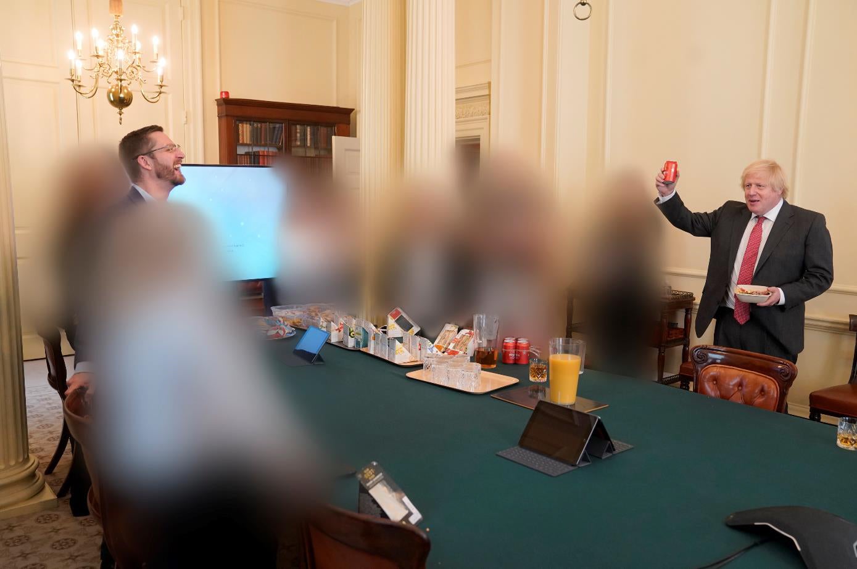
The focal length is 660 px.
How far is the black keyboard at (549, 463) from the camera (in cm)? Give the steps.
Edge pixels: (496, 454), (590, 463)
Actual span ~ 20.3 cm
Apparent span = sqrt((590 - 496)**2 + (463 - 454)**2) = 94 px
Distance from the camera = focal length * actual span / apparent span = 660 * 20.3 / 94 = 142.5 cm
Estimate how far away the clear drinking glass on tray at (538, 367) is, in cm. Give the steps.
Edge pixels: (538, 348), (537, 383)
Actual span ~ 10.7 cm
Apparent span = sqrt((538 - 537)**2 + (383 - 348)**2) = 35 px
Distance from the camera = focal length * actual span / apparent span = 660 * 10.7 / 35 = 201.8 cm
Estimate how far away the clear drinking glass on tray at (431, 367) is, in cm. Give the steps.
Edge pixels: (433, 353), (426, 381)
Actual span ~ 9.0 cm
Apparent span = sqrt((433 - 426)**2 + (381 - 353)**2) = 29 px
Distance from the camera = focal length * actual span / apparent span = 660 * 9.0 / 29 = 204.8 cm
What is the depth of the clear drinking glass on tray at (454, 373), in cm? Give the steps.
Edge pixels: (456, 362), (452, 388)
Actual span ~ 7.7 cm
Apparent span = sqrt((456 - 452)**2 + (388 - 362)**2) = 26 px
Distance from the camera = focal length * actual span / apparent span = 660 * 7.7 / 26 = 195.5 cm
